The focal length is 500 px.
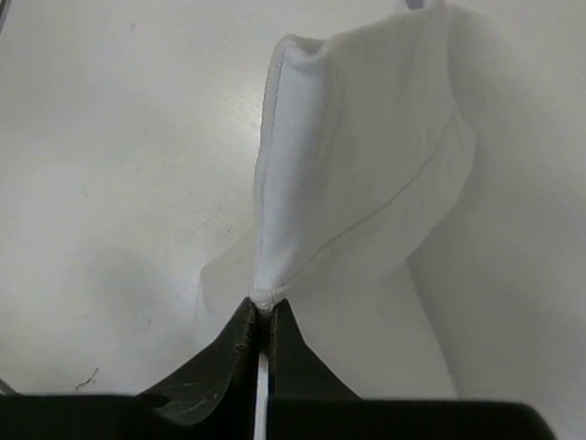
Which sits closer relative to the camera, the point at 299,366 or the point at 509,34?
the point at 299,366

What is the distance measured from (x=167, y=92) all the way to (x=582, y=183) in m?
0.35

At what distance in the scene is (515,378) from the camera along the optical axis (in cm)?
37.4

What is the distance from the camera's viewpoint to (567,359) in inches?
14.27

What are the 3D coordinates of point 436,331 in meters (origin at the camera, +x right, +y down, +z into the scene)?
(0.114, 0.089, 0.391)

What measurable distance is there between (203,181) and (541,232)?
0.928 ft

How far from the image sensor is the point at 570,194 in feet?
1.18

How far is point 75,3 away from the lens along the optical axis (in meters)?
0.50

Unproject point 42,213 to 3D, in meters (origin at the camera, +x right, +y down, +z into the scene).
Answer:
(-0.266, -0.007, 0.520)

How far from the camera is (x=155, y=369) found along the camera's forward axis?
480 millimetres

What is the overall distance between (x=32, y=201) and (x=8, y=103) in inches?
4.33

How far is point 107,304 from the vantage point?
496 millimetres

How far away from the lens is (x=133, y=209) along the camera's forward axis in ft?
1.58

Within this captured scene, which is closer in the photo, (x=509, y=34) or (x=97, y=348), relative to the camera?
(x=509, y=34)

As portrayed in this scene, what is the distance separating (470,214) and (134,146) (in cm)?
31.2

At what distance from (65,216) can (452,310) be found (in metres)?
0.39

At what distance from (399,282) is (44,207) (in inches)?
14.73

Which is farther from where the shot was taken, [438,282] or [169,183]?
[169,183]

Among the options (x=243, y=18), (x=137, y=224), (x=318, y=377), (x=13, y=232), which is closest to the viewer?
(x=318, y=377)

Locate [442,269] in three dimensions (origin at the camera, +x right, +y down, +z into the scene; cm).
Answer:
(11.7, 3.9, 38.8)

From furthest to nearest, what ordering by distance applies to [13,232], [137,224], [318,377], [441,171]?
[13,232] → [137,224] → [441,171] → [318,377]

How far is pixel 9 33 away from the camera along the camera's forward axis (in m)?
0.53

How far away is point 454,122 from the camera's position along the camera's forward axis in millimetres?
377
